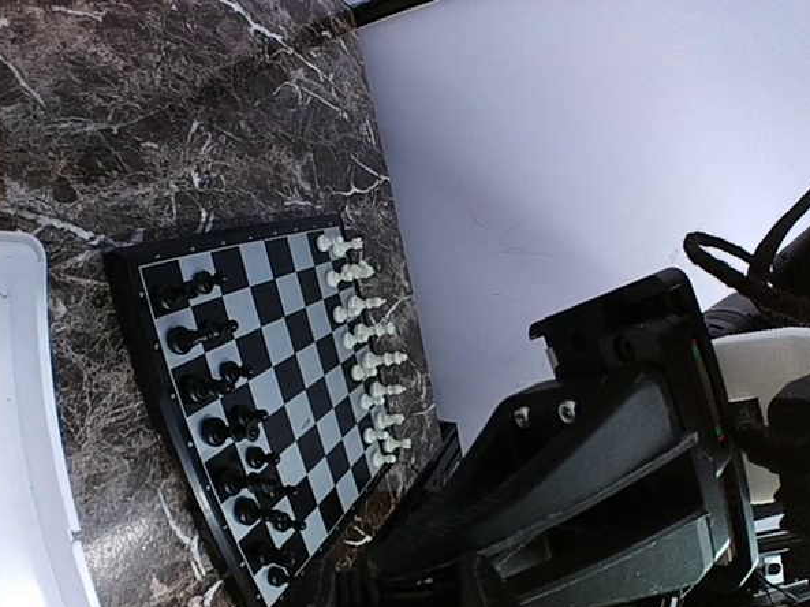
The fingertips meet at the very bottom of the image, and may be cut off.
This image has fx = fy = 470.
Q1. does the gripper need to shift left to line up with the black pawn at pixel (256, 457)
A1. Yes.

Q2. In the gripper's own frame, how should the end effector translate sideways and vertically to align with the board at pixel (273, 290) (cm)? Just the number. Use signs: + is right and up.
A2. [-9.5, -3.3]

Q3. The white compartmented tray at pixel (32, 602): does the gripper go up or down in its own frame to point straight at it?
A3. down

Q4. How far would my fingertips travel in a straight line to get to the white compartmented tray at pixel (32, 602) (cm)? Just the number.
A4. 20.8

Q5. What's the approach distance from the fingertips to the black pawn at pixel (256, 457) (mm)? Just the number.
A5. 187

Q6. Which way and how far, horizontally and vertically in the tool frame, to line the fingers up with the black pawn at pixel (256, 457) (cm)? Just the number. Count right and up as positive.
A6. [-9.7, -12.2]

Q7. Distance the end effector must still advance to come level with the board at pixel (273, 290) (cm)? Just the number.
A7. 28.4

